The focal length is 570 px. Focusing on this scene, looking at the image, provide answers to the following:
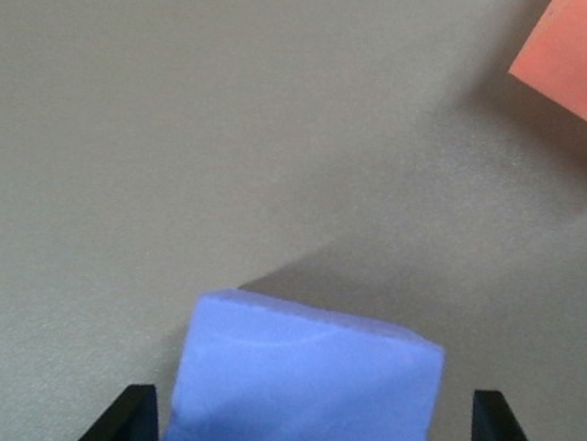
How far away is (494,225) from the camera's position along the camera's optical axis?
187 millimetres

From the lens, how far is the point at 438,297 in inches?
7.28

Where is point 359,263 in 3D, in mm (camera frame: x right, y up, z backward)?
(22, -14, -187)

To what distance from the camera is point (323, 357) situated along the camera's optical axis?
0.127 m

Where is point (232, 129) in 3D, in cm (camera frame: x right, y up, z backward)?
(-2.0, 3.1, -19.5)

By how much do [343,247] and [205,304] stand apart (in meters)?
0.069

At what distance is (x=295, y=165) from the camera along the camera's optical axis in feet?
0.630

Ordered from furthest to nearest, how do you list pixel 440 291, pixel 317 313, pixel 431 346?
pixel 440 291 > pixel 317 313 > pixel 431 346

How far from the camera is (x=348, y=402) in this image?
4.93 inches

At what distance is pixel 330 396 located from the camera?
0.126 m

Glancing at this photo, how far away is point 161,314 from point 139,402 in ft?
0.152

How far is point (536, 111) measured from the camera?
190 mm

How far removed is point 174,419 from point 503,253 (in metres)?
0.117

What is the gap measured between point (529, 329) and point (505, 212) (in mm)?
40

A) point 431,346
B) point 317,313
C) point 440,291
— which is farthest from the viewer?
point 440,291

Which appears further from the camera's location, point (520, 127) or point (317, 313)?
point (520, 127)

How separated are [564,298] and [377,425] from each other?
0.095m

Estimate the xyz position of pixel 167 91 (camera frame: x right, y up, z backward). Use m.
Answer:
(-0.043, 0.044, -0.197)

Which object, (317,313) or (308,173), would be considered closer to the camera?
(317,313)

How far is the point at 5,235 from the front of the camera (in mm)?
194

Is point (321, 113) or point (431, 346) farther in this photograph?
point (321, 113)

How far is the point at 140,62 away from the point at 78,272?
7.4 cm

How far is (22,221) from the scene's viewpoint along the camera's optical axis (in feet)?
0.638
